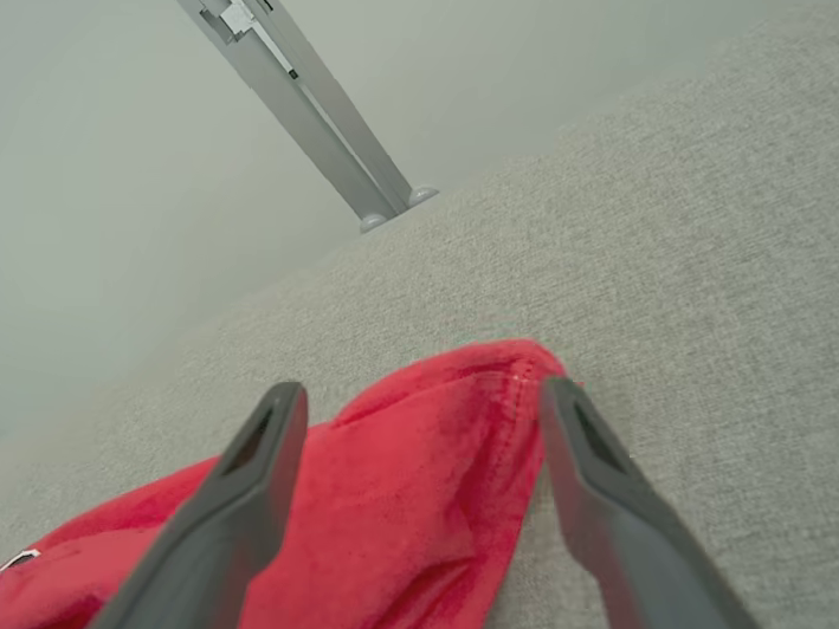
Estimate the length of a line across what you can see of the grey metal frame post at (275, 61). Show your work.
True span ~ 7.6 cm
Edges: (247, 84), (304, 38)
Apparent span = sqrt((304 - 247)**2 + (84 - 38)**2) = 73 px
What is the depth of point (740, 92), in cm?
24.0
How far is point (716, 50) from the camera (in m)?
0.273
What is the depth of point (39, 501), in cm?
37.9
